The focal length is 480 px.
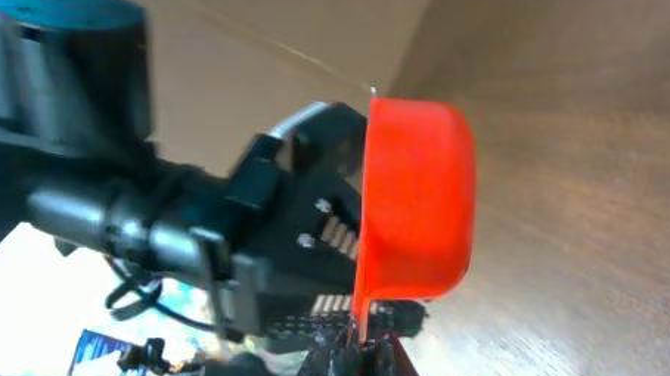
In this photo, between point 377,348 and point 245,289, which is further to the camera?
point 245,289

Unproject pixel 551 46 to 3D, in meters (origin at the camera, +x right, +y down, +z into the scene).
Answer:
(0.199, -0.130, 0.423)

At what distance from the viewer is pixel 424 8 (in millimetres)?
900

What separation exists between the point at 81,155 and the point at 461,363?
30.2 cm

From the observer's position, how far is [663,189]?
0.839 feet

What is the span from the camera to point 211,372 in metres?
0.38

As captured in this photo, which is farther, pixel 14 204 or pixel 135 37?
pixel 14 204

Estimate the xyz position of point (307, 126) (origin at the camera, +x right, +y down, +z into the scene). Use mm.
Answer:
(-15, -36, 276)

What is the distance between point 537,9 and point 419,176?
465mm

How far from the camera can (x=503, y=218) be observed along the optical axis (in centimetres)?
39.1

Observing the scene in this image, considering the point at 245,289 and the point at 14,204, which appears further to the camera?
the point at 14,204

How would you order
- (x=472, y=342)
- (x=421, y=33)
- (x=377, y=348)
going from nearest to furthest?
1. (x=377, y=348)
2. (x=472, y=342)
3. (x=421, y=33)

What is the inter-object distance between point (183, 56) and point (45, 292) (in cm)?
133.2

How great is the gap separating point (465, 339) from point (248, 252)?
245 millimetres

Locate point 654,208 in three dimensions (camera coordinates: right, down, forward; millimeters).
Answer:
(179, 12, 256)

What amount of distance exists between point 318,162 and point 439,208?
0.18m

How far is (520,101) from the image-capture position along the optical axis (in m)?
0.44

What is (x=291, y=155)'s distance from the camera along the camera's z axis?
0.26m

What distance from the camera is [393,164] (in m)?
0.09

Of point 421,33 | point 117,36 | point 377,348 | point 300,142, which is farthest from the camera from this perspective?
point 421,33

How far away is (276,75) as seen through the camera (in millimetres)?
891

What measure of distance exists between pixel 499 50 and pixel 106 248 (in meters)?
0.45

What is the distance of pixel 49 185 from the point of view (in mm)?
241
